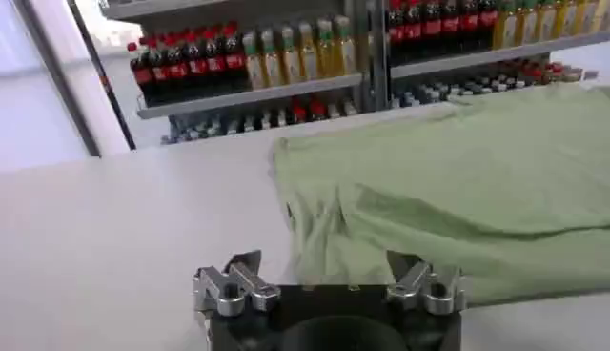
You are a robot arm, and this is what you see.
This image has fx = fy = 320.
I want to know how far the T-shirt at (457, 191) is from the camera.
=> Estimated at 12.8 in.
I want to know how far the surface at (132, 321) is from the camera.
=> Estimated at 9.3 in.
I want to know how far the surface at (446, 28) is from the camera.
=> Estimated at 47.1 in.
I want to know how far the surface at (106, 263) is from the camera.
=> Estimated at 11.8 in.
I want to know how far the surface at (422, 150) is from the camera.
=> Estimated at 16.4 in.
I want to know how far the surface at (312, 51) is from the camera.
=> Estimated at 47.0 in.
